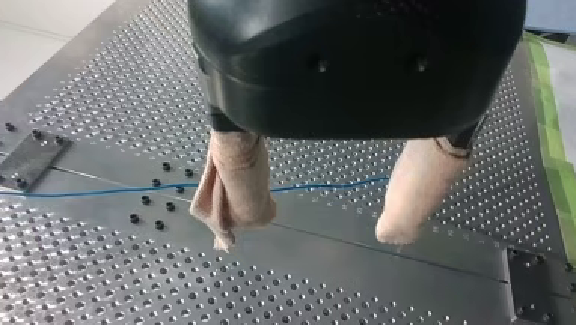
<question>Give the depth of point [156, 270] relative to the camera. Use m. No need to be exact. Leave out the unit.</question>
<answer>0.49</answer>
<question>Give the depth of point [130, 92] relative to the camera. Use m. No need to be exact. Leave out the unit.</question>
<answer>0.70</answer>
<question>Give the depth of point [148, 242] relative to the camera. Use m. No need to be exact. Leave out the unit.</question>
<answer>0.52</answer>
<question>Give the depth of point [329, 187] relative to the camera. Use m. No need to be exact. Leave out the unit.</question>
<answer>0.61</answer>
<question>Give the depth of point [281, 286] relative to the camera. Use m. No need to be exact. Leave out the unit.</question>
<answer>0.49</answer>
